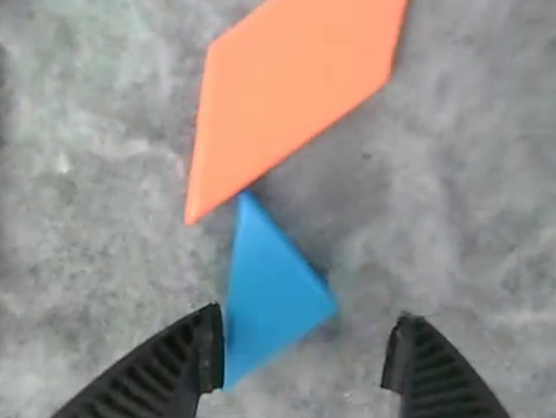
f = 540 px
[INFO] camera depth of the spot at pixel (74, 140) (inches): 4.5
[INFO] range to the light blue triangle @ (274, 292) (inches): 4.6
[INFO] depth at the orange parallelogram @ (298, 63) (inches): 4.1
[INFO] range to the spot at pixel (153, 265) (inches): 4.8
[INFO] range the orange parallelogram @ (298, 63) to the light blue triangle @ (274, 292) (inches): 1.9
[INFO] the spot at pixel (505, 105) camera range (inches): 4.7
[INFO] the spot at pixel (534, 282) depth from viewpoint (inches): 5.1
